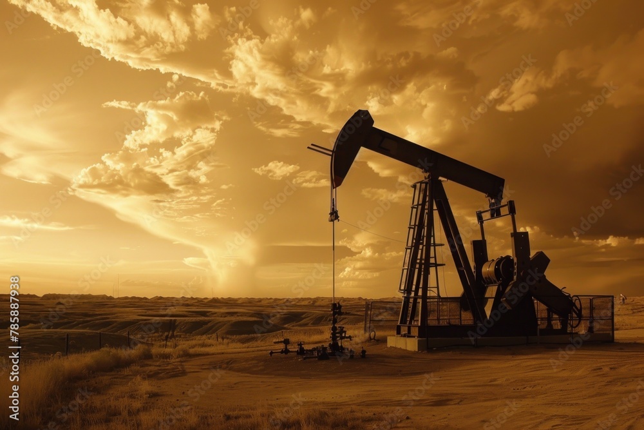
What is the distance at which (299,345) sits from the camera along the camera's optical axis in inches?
643

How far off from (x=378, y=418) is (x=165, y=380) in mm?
7348

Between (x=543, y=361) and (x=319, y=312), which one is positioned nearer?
(x=543, y=361)

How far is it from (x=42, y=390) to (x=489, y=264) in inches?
512

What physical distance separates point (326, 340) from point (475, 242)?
8596 mm

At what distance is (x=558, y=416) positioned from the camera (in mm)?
8016

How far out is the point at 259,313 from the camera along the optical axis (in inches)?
2395

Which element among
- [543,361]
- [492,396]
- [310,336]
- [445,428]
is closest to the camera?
[445,428]

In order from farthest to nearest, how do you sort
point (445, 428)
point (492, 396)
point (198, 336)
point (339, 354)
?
1. point (198, 336)
2. point (339, 354)
3. point (492, 396)
4. point (445, 428)

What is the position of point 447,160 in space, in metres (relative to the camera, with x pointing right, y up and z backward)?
(4.04, 1.74, -18.02)

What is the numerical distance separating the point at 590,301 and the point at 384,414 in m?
12.9

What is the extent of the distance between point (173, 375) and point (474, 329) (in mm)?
9047

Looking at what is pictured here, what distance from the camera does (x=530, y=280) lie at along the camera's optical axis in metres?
17.6

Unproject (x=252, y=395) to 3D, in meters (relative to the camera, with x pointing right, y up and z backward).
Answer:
(-1.42, -3.67, -11.44)

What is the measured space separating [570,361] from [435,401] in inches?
205

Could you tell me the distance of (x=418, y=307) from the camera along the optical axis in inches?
699

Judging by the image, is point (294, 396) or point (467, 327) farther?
point (467, 327)

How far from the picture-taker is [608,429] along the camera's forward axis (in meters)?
7.25

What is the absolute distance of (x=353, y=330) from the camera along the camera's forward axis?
28.3 m

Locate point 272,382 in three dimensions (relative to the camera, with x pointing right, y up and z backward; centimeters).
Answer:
(-115, -387, -1297)

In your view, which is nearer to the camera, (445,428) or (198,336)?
(445,428)

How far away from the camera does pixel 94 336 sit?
2623cm

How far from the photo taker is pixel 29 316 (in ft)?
156
